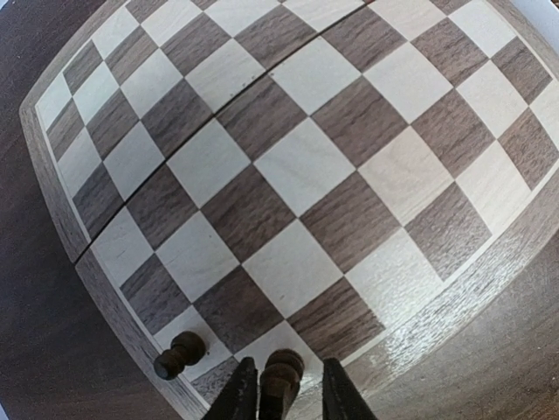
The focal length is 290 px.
<question>Where along the depth axis is the surface at 50,346, counting from the camera?</question>
<answer>Approximately 0.170 metres.</answer>
<question>What depth does the camera see the surface at 465,402 at?</question>
<answer>Approximately 0.127 metres.</answer>
<question>What's the depth of the surface at 429,25 in this frame?</question>
<answer>Approximately 0.110 metres.</answer>
<question>How far back from the lens is the surface at 335,60?</question>
<answer>Approximately 0.116 metres.</answer>
<question>How much is the distance from the surface at 429,25 to the surface at 50,346?</question>
<answer>Approximately 0.333 metres.</answer>
